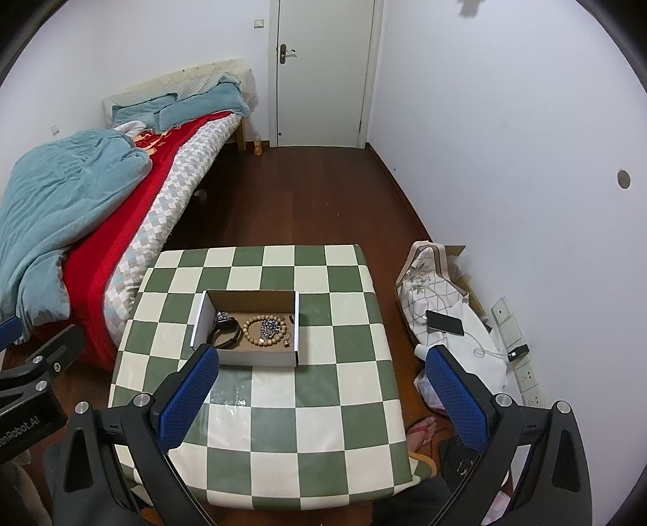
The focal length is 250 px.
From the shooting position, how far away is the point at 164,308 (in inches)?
18.33

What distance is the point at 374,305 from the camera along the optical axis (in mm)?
513

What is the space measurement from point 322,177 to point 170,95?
1.58m

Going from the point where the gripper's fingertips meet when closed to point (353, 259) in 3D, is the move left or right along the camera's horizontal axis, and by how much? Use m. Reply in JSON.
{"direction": "right", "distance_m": 0.075}

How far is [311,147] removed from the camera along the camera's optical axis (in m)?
2.16

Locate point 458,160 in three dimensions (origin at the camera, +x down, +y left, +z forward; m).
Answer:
(-0.511, -0.605, 0.903)

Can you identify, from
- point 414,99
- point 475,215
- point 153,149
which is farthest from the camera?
point 414,99

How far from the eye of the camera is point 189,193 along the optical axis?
842 mm

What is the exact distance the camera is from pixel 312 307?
499 mm

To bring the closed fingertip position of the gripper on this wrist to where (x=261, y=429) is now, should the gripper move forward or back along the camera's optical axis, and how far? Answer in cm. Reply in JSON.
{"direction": "forward", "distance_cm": 20.8}

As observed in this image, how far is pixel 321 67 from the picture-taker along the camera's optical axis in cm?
155.5

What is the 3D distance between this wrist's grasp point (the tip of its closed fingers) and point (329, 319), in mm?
359

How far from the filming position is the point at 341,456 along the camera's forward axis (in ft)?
1.03

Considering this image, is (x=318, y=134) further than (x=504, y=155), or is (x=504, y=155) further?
(x=318, y=134)

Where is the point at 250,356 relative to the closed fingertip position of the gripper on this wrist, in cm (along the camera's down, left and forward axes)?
(9.2, 11.6, 24.2)

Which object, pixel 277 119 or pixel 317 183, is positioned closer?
pixel 317 183

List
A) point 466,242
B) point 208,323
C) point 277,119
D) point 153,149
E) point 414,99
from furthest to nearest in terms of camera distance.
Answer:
point 277,119 > point 414,99 > point 153,149 > point 466,242 > point 208,323

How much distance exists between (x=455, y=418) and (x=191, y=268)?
59.8 centimetres

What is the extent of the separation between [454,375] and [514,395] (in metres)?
0.87

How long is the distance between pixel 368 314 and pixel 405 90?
5.071ft

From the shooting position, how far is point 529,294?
1.910 feet

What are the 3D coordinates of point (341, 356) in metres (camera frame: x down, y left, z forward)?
(0.146, -0.036, 0.434)

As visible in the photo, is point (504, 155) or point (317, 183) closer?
point (504, 155)

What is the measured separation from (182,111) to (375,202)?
161.1 cm

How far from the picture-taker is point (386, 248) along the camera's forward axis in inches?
50.90

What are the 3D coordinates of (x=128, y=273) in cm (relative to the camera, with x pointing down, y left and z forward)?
(-0.4, 50.5, 50.9)

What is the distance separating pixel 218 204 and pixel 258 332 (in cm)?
127.3
